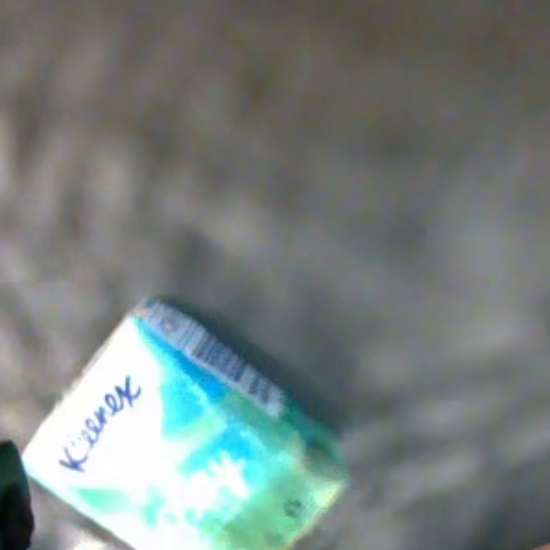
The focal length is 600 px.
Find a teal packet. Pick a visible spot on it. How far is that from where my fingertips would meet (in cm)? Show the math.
Where the fingertips would meet: pixel (304, 473), depth ≈ 9.5 cm
Teal packet: pixel (179, 451), depth ≈ 15.2 cm
Ahead = object depth − fingertip depth = 15.2 − 9.5 = 5.7 cm
Right of the fingertips ≈ -3.2 cm
Down from the fingertips ≈ 1.5 cm
Straight-line distance = √(ahead² + right² + down²) = √(5.7² + (-3.2)² + 1.5²) = 6.7 cm
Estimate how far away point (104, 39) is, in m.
0.16
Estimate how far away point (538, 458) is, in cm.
18.2
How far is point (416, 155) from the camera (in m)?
0.16
